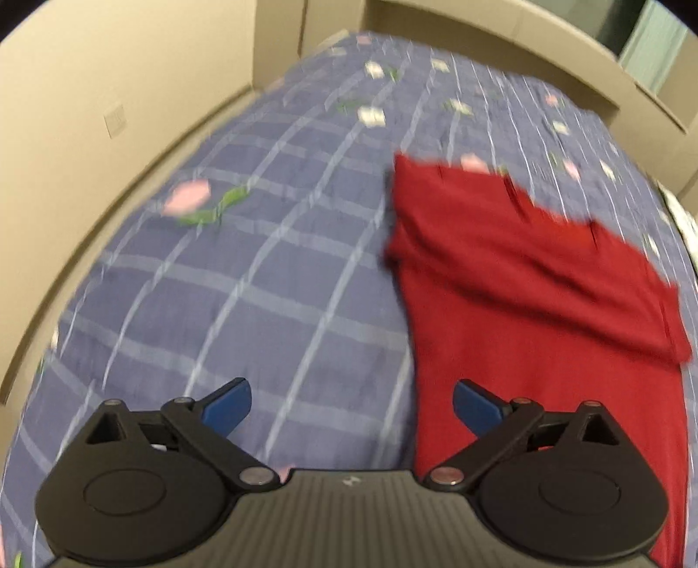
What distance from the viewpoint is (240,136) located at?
34.5 centimetres

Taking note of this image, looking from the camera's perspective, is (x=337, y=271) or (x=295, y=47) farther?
(x=295, y=47)

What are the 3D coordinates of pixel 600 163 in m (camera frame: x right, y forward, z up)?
(0.603, 0.560, 0.340)

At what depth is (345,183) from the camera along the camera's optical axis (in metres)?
0.323

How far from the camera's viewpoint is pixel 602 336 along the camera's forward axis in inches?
10.47

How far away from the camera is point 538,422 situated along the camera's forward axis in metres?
0.080

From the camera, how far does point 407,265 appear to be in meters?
0.264

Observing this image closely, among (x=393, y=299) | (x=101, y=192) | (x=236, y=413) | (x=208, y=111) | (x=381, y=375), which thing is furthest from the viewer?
(x=208, y=111)

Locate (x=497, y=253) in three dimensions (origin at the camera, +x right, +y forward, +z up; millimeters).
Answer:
(138, 283, 47)

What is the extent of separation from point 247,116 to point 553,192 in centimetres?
48.1

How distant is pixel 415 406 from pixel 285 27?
1745 millimetres

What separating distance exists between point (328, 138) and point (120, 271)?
28.2 centimetres

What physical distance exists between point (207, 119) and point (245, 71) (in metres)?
0.393

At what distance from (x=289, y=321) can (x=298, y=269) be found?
4.7cm

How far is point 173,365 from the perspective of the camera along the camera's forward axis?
0.635 ft

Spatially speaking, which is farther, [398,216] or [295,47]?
[295,47]

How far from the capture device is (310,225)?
28.1 cm

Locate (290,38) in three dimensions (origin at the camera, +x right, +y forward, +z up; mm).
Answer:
(-309, 1190, 1318)

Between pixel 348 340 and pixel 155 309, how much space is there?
0.146 metres

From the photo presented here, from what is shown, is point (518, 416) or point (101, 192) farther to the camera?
point (101, 192)

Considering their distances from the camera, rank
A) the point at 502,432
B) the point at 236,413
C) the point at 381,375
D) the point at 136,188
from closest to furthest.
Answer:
the point at 502,432
the point at 236,413
the point at 381,375
the point at 136,188

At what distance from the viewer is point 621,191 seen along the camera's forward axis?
504 mm

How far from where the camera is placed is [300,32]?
116.1 cm
